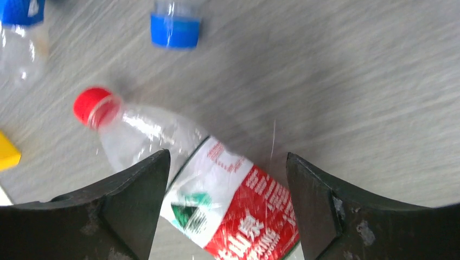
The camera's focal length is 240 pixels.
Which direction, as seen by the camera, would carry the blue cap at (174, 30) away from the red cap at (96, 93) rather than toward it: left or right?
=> right
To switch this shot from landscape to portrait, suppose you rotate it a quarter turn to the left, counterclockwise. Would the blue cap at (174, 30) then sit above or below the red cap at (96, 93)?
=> above
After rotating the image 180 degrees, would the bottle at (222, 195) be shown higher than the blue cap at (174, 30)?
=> yes
